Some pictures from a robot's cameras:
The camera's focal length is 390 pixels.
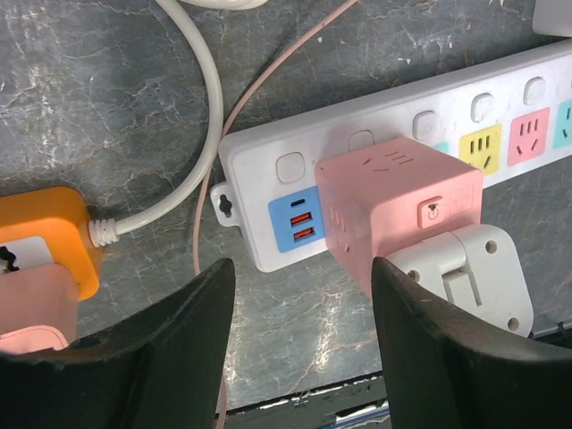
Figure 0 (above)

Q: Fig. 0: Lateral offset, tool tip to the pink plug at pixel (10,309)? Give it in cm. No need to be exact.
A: left by 12
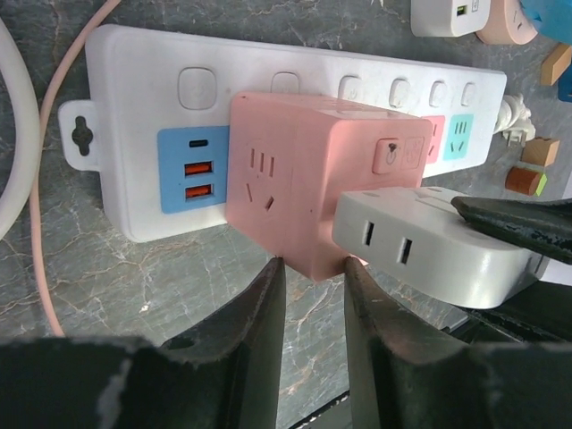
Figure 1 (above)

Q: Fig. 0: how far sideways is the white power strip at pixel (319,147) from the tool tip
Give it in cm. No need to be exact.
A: right by 1
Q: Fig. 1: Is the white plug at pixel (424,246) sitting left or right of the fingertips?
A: right
